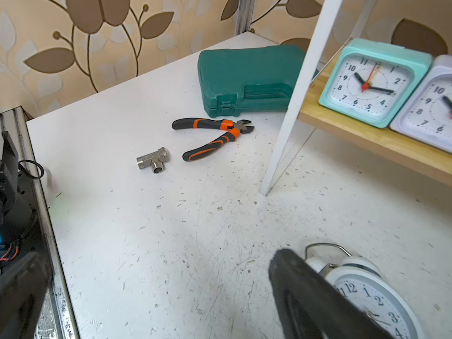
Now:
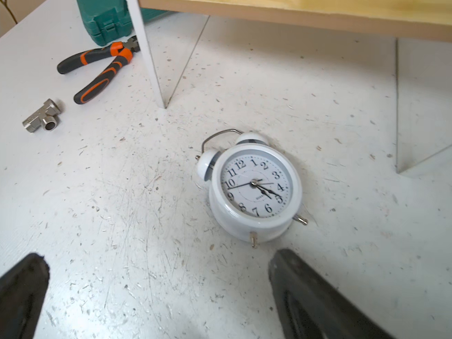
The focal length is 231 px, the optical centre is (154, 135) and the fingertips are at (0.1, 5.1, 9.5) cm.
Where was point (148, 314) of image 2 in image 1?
out of view
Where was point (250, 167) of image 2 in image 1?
[362, 295]
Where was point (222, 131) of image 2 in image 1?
[325, 243]
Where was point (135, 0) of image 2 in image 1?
[296, 114]
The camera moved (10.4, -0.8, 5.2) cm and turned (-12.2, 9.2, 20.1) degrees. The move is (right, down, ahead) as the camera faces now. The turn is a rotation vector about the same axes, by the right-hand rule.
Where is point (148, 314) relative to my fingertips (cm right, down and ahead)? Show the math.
In image 1: out of view, so can't triangulate
Depth by eye ≈ 22.6 cm
Right of the camera ≈ -0.6 cm
Down from the camera ≈ 16.4 cm
Offset = (right, down, depth) − fingertips = (-0.6, 16.4, 22.6) − (0.1, 5.1, 9.5) = (-0.7, 11.3, 13.1) cm
Between the fingers? no
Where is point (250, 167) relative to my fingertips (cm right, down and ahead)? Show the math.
In image 1: (362, 295)
Lens distortion: small
Without the rotation = (362, 295) rotated by (12.2, -9.2, -20.1) degrees = (316, 160)
Shift in x = 316 − 250 = 66 px
Pixels from centre = 316 − 154 = 162 px
Depth = (focal length × move right − pixels from centre × move ahead) / shift = (231 × 10.4 − 162 × 5.2) / 66 = (2402.4 − 842.4) / 66 = 1560 / 66 = 23.6 cm
Right of the camera ≈ 9.8 cm
Down from the camera ≈ 3.0 cm
Offset = (right, down, depth) − fingertips = (9.8, 3.0, 23.6) − (0.1, 5.1, 9.5) = (9.7, -2.1, 14.1) cm
Between the fingers? no
